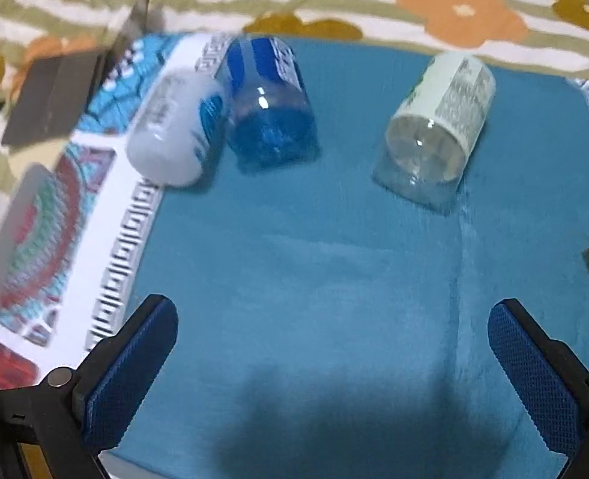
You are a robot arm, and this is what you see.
Q1. Given the spot at <402, 85> and the spot at <536, 307>, return the one closer to the camera.
A1. The spot at <536, 307>

Q2. the depth at the spot at <323, 366>?
A2. 0.22 m

Q3. Is the spot at <551, 161> in excess of 0.5 m from the lens? True or false?
A3. False

